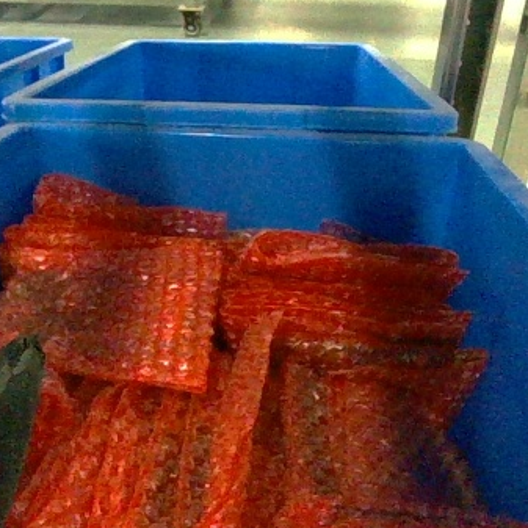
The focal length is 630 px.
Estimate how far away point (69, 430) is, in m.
0.28
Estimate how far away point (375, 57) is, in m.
0.79
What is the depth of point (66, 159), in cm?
48.2
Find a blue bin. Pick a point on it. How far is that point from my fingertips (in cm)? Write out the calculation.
Where the fingertips would meet: at (290, 353), depth ≈ 10.1 cm
Blue bin: at (154, 82), depth ≈ 90.2 cm
Ahead = object depth - fingertip depth = 90.2 - 10.1 = 80.1 cm
Right of the fingertips ≈ -12.4 cm
Down from the fingertips ≈ -20.8 cm
Distance = √(ahead² + right² + down²) = √(80.1² + (-12.4)² + (-20.8)²) = 83.7 cm
